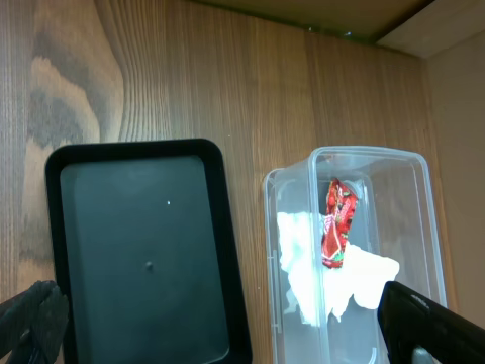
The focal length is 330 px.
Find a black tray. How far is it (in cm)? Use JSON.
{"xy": [144, 244], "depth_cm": 37.4}
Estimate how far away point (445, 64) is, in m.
0.573
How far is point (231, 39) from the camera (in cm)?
46.0
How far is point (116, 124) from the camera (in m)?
0.383
